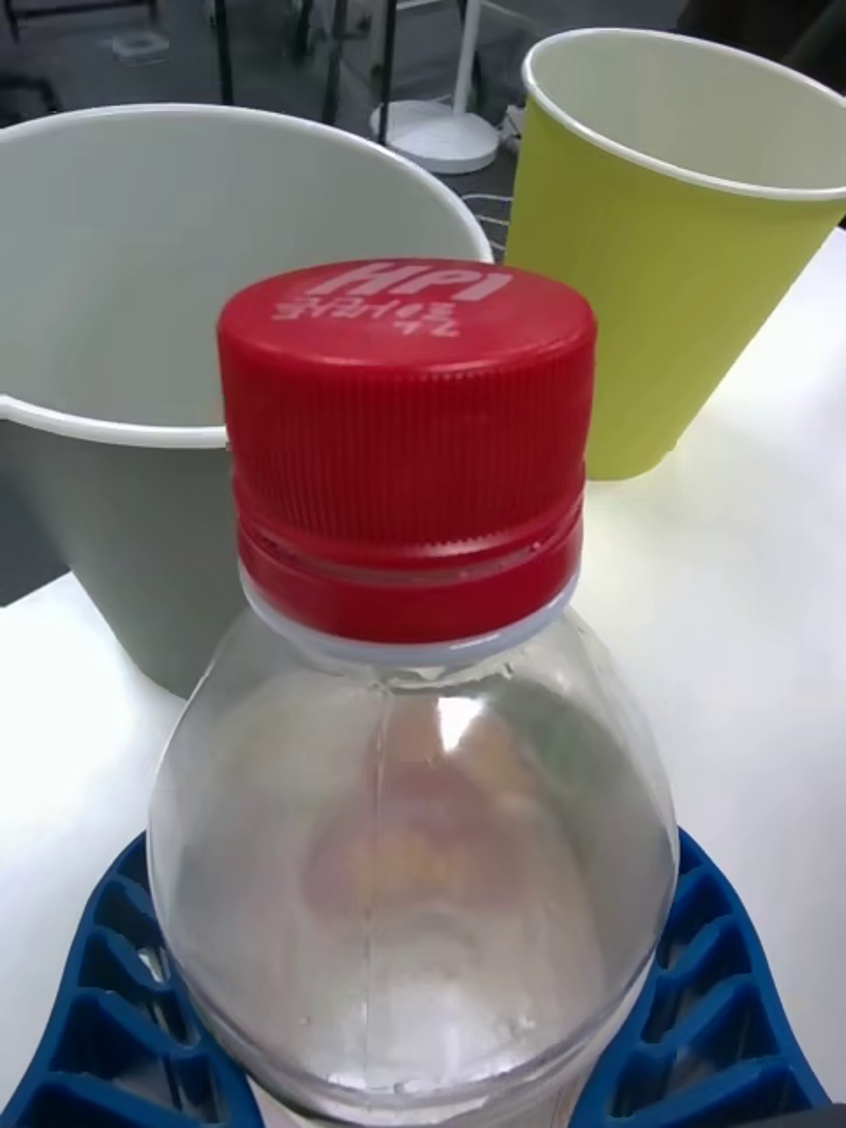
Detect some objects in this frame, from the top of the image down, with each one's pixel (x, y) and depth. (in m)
- white round stand base: [439, 140], 2.458 m
- yellow-green paper cup: [677, 184], 0.330 m
- gray paper cup: [126, 233], 0.319 m

